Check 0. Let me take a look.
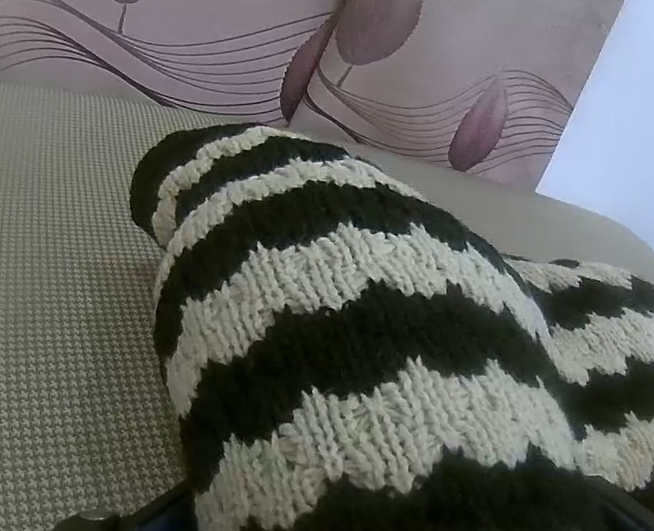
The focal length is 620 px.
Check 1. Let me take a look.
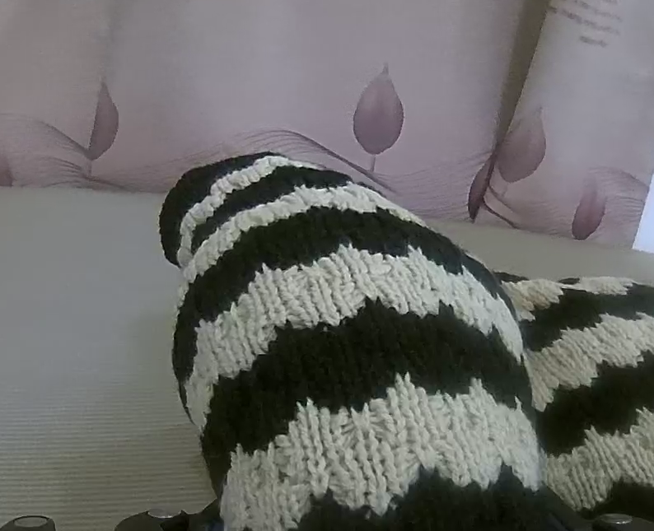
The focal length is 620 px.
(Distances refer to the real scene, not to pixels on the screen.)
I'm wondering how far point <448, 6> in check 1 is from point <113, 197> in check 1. 38.0 cm
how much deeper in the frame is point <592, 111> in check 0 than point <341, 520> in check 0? Point <592, 111> in check 0 is farther by 43.1 cm.
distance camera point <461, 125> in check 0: Approximately 46.9 cm.
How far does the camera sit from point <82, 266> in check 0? I'd estimate 22.3 cm.
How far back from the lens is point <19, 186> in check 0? About 25.2 cm.
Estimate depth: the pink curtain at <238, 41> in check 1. It's roughly 54.3 cm from the lens.
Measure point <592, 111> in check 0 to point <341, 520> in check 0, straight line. They're about 52.7 cm apart.
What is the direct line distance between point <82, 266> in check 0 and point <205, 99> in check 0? Roughly 21.0 cm.
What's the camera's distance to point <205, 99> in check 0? That's 40.1 cm.
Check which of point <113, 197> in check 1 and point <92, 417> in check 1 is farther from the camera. Point <113, 197> in check 1.
